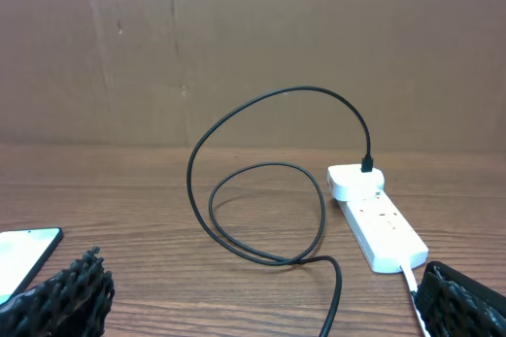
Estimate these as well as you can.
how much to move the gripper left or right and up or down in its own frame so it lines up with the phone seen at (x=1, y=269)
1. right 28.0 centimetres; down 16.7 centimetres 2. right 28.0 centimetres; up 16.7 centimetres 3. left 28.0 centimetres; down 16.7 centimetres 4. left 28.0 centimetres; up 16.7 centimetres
3.
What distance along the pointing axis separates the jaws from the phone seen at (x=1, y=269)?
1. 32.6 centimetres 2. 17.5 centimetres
2.
